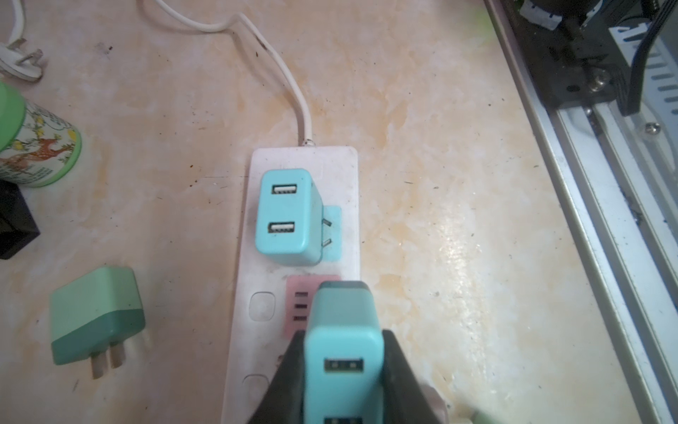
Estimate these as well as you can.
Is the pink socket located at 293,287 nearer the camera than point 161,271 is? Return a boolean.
true
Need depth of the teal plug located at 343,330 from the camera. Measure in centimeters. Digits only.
7.5
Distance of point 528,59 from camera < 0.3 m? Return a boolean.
true
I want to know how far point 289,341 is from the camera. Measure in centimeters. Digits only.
13.8
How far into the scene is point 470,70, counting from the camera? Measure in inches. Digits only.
8.6
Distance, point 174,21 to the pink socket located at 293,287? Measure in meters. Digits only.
0.298
